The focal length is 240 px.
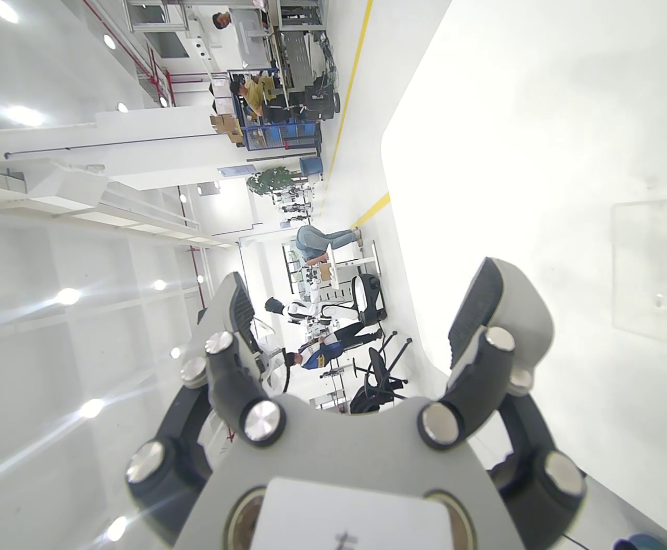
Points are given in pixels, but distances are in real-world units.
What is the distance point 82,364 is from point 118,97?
466.5 centimetres

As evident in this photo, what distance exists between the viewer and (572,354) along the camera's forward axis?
0.791ft

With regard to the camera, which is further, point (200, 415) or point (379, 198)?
point (379, 198)

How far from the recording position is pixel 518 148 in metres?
0.253

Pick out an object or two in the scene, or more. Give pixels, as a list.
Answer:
- faint clear square (638, 264)

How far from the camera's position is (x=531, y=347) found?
70 mm

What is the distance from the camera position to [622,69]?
0.166 metres

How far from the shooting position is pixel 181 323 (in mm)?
5035

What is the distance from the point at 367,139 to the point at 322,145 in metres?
2.834

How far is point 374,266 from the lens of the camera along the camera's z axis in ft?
10.614

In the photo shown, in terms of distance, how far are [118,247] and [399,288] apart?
5025mm

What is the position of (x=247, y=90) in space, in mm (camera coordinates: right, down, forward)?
(-1714, -2693, 3745)

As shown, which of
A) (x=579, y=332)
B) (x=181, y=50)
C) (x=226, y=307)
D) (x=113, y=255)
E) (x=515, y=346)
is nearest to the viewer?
(x=515, y=346)

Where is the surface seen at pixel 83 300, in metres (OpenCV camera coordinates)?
(-3.929, 0.635, 3.381)

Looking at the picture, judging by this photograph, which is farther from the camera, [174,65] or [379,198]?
[174,65]

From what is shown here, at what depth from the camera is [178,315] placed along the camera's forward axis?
16.580 feet

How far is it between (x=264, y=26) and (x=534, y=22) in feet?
14.097

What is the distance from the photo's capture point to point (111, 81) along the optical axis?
13.990 feet
